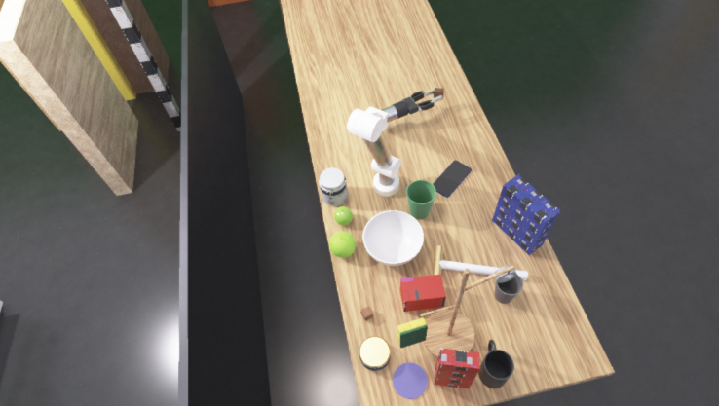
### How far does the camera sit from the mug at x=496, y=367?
1.27 m

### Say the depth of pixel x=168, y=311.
2.08 m

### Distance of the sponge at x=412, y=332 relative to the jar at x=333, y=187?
0.55 m

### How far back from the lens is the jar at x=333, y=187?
1.50 m

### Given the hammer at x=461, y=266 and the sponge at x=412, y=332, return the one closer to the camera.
The sponge

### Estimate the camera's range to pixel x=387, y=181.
1.55 m

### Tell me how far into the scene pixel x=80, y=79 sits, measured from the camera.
2.12 m

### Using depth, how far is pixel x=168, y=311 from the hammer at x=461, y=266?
1.34 m

